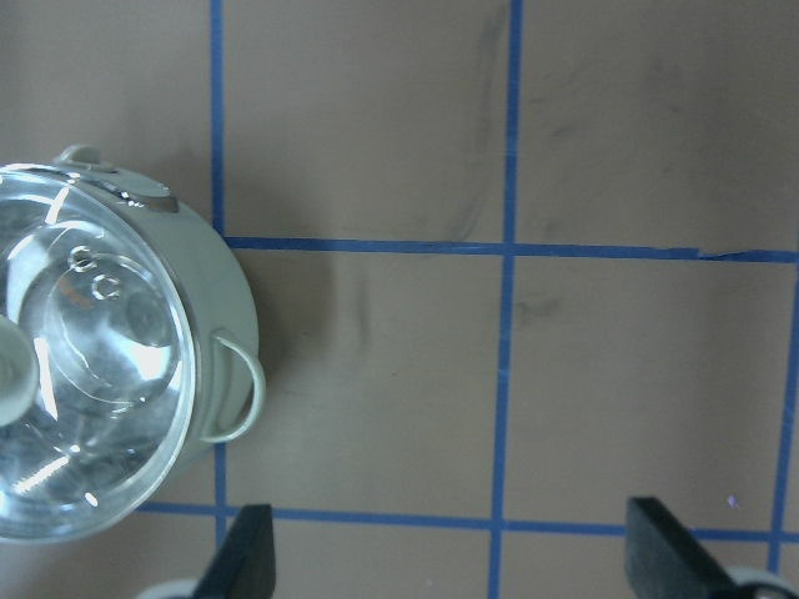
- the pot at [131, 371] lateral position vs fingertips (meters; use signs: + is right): -0.218
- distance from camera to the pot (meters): 0.436
